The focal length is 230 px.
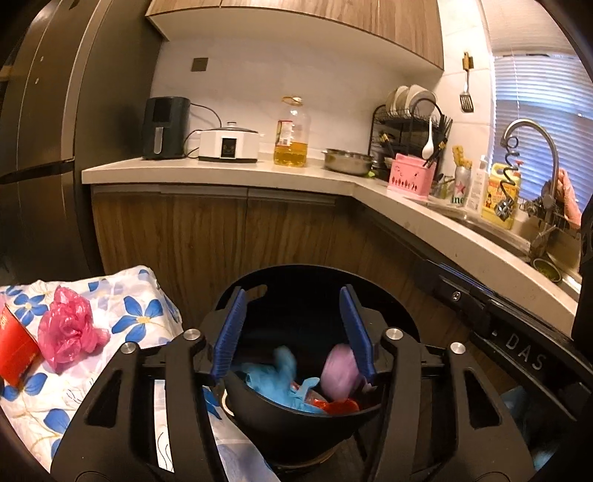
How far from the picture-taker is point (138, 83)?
2.364ft

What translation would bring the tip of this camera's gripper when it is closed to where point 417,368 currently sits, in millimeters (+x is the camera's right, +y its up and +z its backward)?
(43, -11, 71)

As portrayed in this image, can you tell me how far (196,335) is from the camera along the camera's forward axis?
0.072m

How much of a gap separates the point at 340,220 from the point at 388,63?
1.068 meters

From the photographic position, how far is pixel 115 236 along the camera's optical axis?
2.104 ft

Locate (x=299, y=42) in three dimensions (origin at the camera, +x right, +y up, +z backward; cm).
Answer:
(3.0, 107.8, -91.5)

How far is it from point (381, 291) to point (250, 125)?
1.099 meters

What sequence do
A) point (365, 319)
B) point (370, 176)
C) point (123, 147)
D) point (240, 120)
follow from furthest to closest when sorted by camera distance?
1. point (370, 176)
2. point (240, 120)
3. point (123, 147)
4. point (365, 319)

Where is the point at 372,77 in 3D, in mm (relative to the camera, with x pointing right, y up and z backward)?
(479, 969, -1071)

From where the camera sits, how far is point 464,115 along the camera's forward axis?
0.732m

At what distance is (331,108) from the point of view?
1126mm

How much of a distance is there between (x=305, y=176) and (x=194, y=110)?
0.810 meters

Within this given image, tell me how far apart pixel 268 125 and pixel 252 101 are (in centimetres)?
17.0

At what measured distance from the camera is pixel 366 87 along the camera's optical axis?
3.597 feet

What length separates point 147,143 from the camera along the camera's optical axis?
2.554ft

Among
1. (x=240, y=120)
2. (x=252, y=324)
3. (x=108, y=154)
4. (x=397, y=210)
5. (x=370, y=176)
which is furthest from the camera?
(x=370, y=176)

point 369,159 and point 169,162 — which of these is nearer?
point 169,162

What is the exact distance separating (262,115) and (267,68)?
28.7 centimetres

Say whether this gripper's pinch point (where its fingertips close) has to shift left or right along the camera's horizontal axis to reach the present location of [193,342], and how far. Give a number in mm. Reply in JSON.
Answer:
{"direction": "left", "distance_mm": 36}

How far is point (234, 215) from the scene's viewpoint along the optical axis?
70.5cm

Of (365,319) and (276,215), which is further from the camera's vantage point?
(276,215)

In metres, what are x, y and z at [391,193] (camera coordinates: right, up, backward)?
(0.283, 0.123, -0.605)

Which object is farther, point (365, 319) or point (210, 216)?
point (210, 216)

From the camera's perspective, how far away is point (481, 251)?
247 millimetres

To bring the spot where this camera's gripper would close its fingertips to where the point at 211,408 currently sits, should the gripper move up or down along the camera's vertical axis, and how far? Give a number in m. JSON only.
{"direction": "down", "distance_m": 0.154}

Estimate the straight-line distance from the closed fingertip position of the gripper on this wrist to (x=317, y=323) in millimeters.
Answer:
234

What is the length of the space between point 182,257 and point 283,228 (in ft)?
1.216
